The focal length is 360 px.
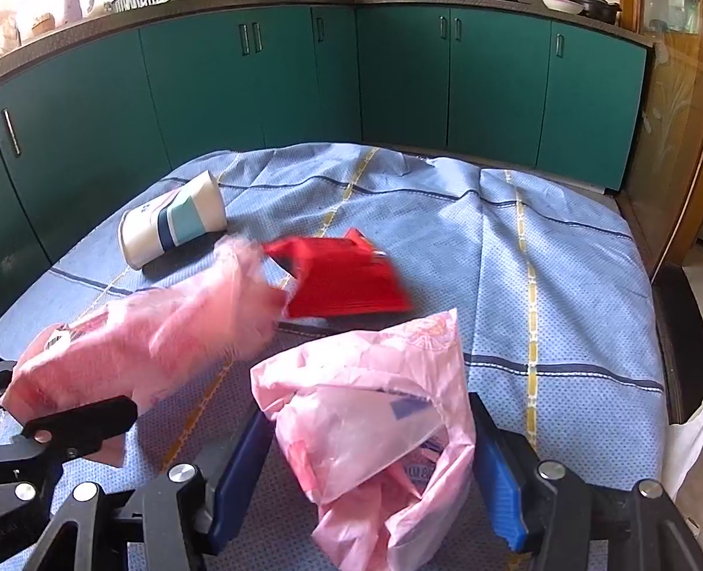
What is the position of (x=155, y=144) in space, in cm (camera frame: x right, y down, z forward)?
(-45.1, -32.8, 69.6)

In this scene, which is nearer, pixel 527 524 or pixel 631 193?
pixel 527 524

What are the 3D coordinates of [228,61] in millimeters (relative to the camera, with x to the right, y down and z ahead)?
(-338, -613, 805)

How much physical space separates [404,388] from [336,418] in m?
0.02

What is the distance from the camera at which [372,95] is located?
1520mm

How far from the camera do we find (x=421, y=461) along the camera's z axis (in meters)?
0.08

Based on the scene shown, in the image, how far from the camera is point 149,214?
0.25 m

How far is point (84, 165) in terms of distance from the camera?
54.1 cm

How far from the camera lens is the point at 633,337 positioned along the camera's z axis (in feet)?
0.55

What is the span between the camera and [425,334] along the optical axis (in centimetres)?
9.7

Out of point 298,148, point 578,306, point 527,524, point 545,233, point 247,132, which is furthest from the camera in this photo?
point 247,132

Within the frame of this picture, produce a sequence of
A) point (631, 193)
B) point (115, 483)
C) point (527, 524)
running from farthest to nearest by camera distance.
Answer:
point (631, 193) → point (115, 483) → point (527, 524)

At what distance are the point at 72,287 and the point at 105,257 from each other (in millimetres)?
44

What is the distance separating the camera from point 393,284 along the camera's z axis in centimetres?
20.8

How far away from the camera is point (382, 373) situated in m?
0.09

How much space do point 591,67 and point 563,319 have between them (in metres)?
1.48

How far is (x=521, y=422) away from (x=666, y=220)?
3.835 ft

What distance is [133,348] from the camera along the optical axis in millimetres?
122

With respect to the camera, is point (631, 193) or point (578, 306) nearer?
point (578, 306)

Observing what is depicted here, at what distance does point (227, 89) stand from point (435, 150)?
1036mm

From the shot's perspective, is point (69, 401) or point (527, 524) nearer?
point (527, 524)

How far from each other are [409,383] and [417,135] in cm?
167.4

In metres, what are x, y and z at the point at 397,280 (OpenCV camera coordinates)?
(0.028, -0.003, 0.220)
